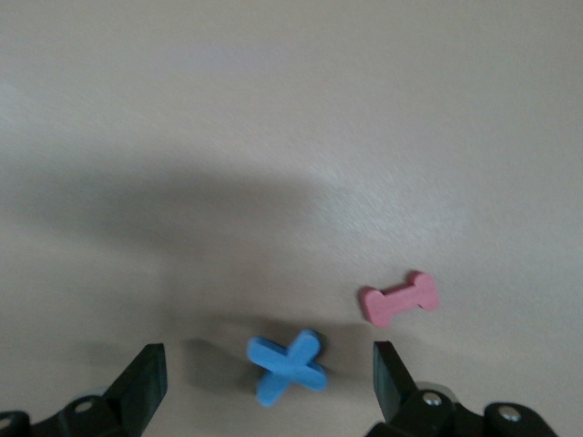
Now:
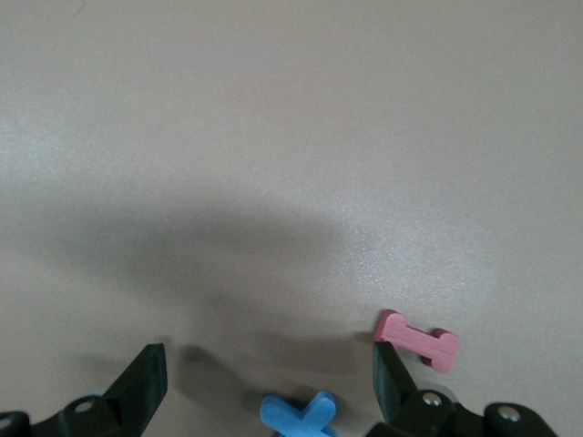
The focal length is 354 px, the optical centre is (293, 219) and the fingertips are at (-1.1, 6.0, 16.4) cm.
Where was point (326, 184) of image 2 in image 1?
[304, 131]
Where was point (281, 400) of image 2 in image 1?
[268, 340]
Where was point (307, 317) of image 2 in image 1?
[290, 263]
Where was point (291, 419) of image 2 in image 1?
[278, 356]
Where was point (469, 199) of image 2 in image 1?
[444, 141]
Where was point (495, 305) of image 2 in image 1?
[466, 243]
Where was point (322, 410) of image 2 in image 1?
[307, 345]
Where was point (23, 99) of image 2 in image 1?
out of view
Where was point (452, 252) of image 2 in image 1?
[427, 194]
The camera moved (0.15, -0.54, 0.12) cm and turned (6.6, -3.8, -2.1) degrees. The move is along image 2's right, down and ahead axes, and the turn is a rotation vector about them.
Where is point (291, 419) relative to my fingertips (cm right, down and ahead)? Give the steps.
Same point in image 1: (278, 356)
Lens distortion: small
Without the rotation = (278, 356) rotated by (-6.6, 3.8, 2.1) degrees = (295, 405)
Disparity in y = 405 - 419 = -14 px
Pixels from centre = 405 - 219 = 186 px
Depth = (focal length * move down - pixels from centre * move ahead) / disparity = (354 * (-0.54) - 186 * 0.12) / (-14) = (-191.16 - 22.32) / (-14) = -213.48 / (-14) = 15.2 cm
Right of the camera = (x - centre x) * depth / focal length = (291 - 293) * 15.2 / 354 = -0.1 cm
Down from the camera = (y - centre y) * depth / focal length = (419 - 219) * 15.2 / 354 = 8.6 cm
Offset = (right, down, depth) - fingertips = (-0.1, 8.6, 15.2) - (-1.1, 6.0, 16.4) = (1.0, 2.6, -1.2) cm
Between the fingers? no
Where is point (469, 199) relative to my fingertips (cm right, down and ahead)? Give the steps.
Same point in image 1: (444, 141)
Lens distortion: small
Without the rotation = (444, 141) rotated by (-6.6, 3.8, 2.1) degrees = (472, 187)
Disparity in y = 187 - 199 = -12 px
Pixels from centre = 187 - 219 = -32 px
Depth = (focal length * move down - pixels from centre * move ahead) / disparity = (354 * (-0.54) - (-32) * 0.12) / (-12) = (-191.16 - (-3.84)) / (-12) = -187.32 / (-12) = 15.6 cm
Right of the camera = (x - centre x) * depth / focal length = (469 - 293) * 15.6 / 354 = 7.8 cm
Down from the camera = (y - centre y) * depth / focal length = (199 - 219) * 15.6 / 354 = -0.9 cm
Offset = (right, down, depth) - fingertips = (7.8, -0.9, 15.6) - (-1.1, 6.0, 16.4) = (8.9, -6.9, -0.8) cm
Between the fingers? no
